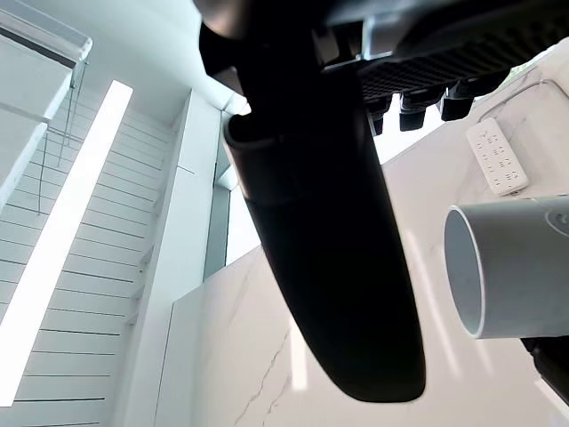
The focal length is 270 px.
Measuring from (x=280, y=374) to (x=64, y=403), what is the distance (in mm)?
1290

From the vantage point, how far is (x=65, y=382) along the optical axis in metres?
1.34

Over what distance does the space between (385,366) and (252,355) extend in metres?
0.98

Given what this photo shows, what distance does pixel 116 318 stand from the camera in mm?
1597

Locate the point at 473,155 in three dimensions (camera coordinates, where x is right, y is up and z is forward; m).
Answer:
(0.402, 0.135, 0.590)

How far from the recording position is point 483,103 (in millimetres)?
505

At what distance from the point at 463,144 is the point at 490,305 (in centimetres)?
60.3

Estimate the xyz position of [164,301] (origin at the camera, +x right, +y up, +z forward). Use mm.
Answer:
(-711, -479, 1531)

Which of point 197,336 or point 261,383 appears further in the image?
point 197,336

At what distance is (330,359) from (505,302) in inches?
4.92

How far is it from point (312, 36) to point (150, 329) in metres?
1.69

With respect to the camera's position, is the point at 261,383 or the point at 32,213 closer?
the point at 261,383

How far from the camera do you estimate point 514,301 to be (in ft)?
0.44

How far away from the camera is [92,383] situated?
1.40m

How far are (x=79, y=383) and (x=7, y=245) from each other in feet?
2.67

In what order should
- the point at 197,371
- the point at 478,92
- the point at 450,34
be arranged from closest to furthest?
the point at 450,34 → the point at 478,92 → the point at 197,371

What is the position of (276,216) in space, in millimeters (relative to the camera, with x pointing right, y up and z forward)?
(-2, 0, 51)

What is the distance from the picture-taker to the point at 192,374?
1196 millimetres

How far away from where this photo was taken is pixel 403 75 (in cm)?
6.0

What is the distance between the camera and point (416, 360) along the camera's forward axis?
2.37 inches

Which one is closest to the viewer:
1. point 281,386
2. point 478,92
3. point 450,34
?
point 450,34

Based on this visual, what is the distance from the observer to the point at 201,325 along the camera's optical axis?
1.27 metres

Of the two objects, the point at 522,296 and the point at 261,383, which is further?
the point at 261,383
